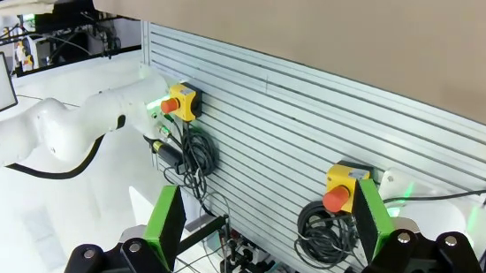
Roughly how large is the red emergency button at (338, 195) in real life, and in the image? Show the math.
Actual span ~ 5.0 cm
Edge pixels: (326, 208), (346, 188)
Apparent span = sqrt((346 - 326)**2 + (208 - 188)**2) = 28 px
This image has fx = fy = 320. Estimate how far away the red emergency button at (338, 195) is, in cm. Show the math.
Distance from the camera = focal length * actual span / apparent span = 320 * 5.0 / 28 = 57.1 cm
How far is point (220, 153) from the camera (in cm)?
86.4
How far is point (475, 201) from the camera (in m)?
0.44
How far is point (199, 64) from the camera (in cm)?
82.0
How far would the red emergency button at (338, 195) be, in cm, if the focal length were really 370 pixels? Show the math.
Distance from the camera = focal length * actual span / apparent span = 370 * 5.0 / 28 = 66.1 cm
